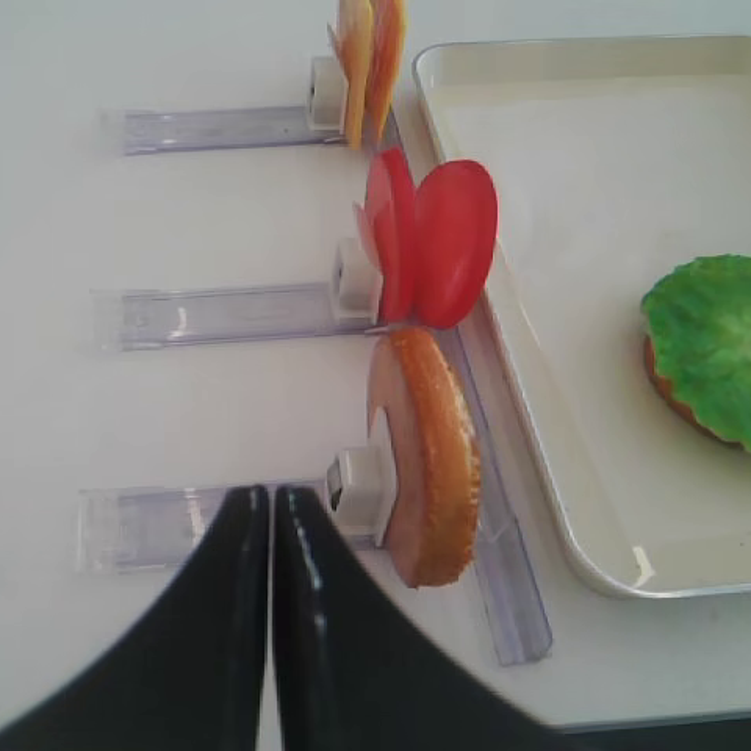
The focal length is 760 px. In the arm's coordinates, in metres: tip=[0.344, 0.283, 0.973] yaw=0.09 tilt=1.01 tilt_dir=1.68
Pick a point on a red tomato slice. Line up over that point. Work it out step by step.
Red tomato slice: pixel (457, 199)
Going straight down, the gripper lands at: (284, 745)
Gap right in the picture ≈ 0.083 m
Gap up in the picture ≈ 0.204 m
Picture right, in the arm's axes = (cos(yaw), sin(yaw)) = (cos(0.09), sin(0.09)) = (0.996, 0.090)
Picture up, in the arm's axes = (-sin(yaw), cos(yaw)) = (-0.090, 0.996)
Move = gap right × picture right + gap up × picture up = 0.083 × (0.996, 0.090) + 0.204 × (-0.090, 0.996) = (0.064, 0.211) m
Target = tip + move = (0.344, 0.283) + (0.064, 0.211) = (0.408, 0.494) m
Length of the move = √(0.064² + 0.211²) = 0.220 m
Lined up already (within 0.02 m)? 0.220 ≥ 0.02, so no
